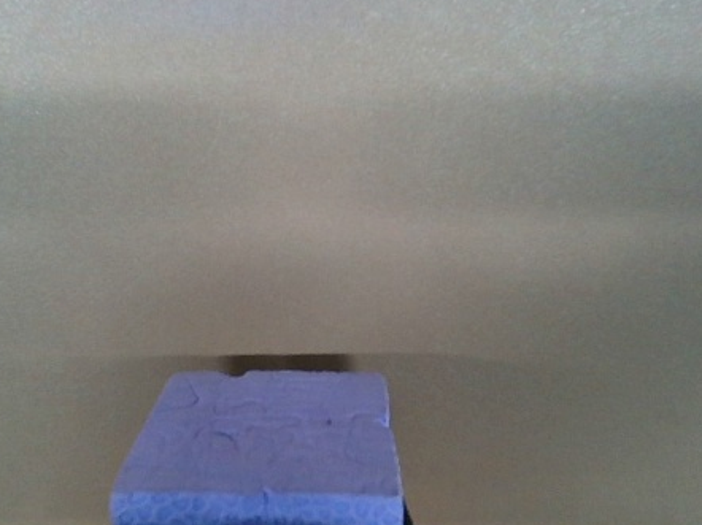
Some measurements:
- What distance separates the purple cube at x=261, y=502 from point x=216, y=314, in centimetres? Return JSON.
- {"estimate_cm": 7.4}
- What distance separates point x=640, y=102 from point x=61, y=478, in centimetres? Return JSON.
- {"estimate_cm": 20.4}
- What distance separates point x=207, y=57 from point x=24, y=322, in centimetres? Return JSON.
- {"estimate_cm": 9.3}
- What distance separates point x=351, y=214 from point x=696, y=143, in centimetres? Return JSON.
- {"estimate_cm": 9.3}
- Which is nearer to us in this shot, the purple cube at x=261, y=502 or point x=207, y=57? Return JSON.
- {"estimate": "purple cube at x=261, y=502"}
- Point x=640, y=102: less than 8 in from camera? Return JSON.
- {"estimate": true}
